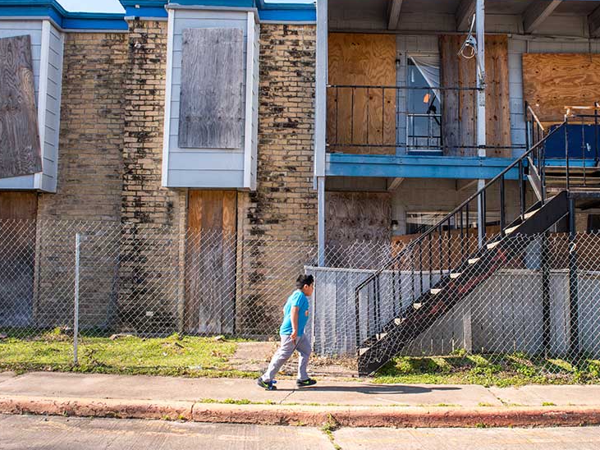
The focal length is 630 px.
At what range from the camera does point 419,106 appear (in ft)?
39.1

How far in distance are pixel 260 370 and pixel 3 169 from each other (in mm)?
6624

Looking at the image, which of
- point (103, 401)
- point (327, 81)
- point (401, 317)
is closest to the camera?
point (103, 401)

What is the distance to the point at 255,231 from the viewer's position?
36.9 ft

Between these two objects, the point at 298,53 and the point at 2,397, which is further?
the point at 298,53

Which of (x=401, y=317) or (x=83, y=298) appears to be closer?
(x=401, y=317)

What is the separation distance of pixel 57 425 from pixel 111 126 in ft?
24.0

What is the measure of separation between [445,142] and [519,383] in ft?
18.4

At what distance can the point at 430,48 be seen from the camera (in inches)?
468

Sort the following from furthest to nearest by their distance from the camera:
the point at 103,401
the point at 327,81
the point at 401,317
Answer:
the point at 327,81, the point at 401,317, the point at 103,401

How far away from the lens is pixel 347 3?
11393mm

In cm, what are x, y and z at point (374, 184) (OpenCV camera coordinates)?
(140, -76, 1170)

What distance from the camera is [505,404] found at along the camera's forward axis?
20.7 feet

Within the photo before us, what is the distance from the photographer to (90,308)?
471 inches

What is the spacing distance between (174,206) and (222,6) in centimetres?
357

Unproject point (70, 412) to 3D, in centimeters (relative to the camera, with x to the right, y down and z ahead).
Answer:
(-220, 182, 643)

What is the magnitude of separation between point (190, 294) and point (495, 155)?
607cm

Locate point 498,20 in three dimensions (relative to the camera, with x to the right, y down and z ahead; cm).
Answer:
(379, -392, 1173)

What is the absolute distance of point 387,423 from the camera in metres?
6.05

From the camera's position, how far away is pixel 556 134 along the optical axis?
11673mm

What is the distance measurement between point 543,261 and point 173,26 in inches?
287

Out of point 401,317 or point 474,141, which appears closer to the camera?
point 401,317

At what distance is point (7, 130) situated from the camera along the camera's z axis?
11.8 meters
